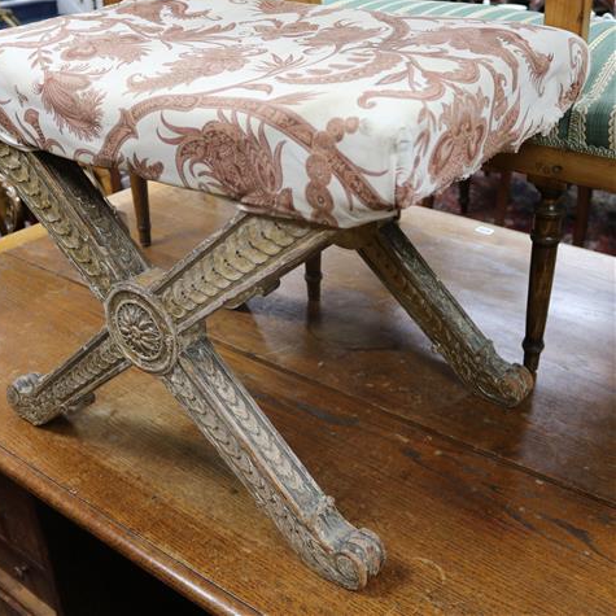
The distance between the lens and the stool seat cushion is 1.28 metres.
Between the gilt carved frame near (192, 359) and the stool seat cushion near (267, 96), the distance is 0.33 metres.
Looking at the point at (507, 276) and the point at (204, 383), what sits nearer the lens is the point at (204, 383).
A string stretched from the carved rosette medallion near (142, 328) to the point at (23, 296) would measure 0.67 metres.
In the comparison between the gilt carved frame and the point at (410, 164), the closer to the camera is the point at (410, 164).
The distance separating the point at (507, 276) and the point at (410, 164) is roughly 0.94 metres.
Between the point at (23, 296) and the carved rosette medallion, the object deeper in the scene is the point at (23, 296).
